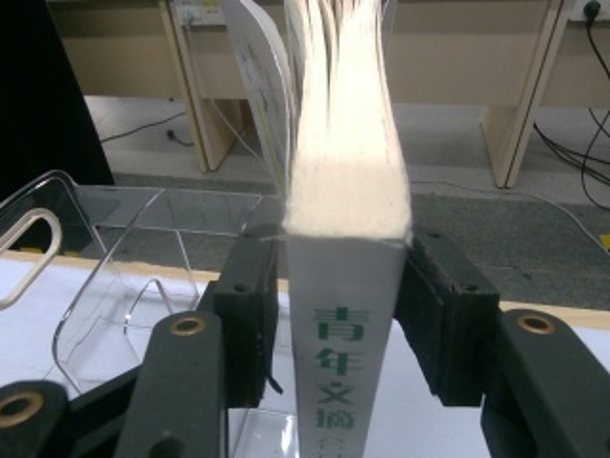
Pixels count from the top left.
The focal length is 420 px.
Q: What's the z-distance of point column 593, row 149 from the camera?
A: Roughly 172.1 cm.
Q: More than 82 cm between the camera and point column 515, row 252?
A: Yes.
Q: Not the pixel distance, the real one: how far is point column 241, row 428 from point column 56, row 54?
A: Roughly 131.1 cm.
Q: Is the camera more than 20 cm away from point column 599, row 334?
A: Yes.
